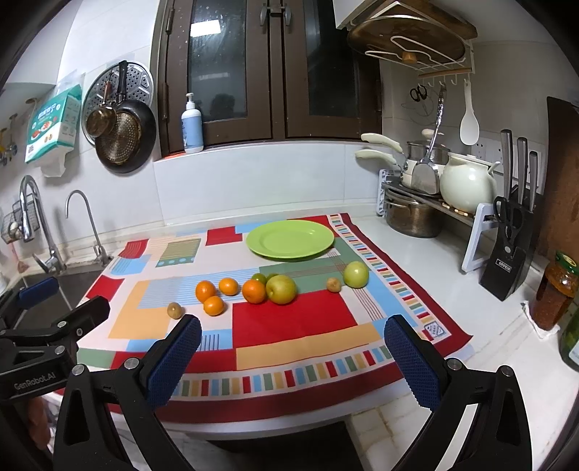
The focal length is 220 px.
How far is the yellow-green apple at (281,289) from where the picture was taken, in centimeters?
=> Estimated at 34.7cm.
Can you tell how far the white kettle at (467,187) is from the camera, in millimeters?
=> I'd say 362mm.
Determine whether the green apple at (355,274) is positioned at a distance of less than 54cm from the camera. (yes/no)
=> yes
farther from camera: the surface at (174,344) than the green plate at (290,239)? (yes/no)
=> no
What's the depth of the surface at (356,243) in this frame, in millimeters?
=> Depth: 559mm.
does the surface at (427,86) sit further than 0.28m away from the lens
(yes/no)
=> yes
